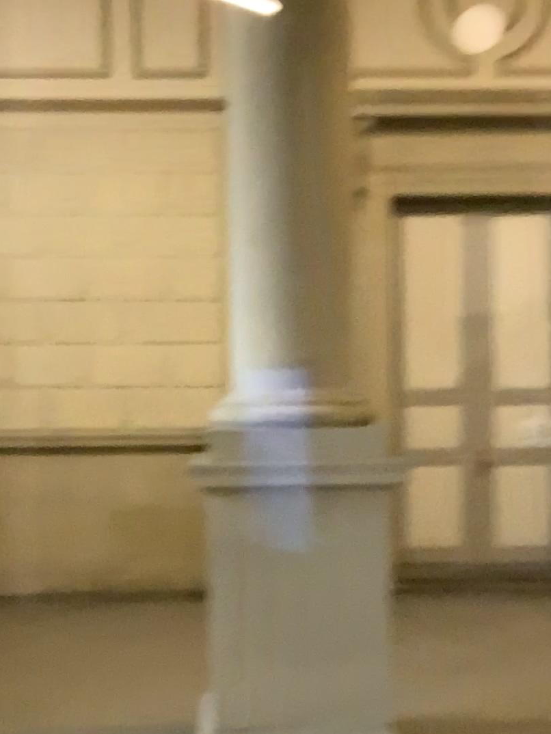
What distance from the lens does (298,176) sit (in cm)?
455

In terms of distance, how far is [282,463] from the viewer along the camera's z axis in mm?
4380

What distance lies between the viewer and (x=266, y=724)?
4351mm

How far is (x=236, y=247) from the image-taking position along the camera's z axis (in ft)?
15.0

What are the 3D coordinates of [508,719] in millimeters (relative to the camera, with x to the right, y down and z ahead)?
(1039, 1573, 4840)

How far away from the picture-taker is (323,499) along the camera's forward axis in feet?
14.4

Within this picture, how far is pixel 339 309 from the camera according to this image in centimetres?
458

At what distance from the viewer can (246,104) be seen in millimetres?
4565

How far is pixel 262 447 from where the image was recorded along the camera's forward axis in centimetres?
438

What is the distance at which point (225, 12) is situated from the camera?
456 cm

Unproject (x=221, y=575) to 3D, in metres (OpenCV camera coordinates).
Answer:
(-0.22, 0.84, 4.38)

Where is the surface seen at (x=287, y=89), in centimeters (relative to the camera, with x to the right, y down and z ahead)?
(5, -113, 458)
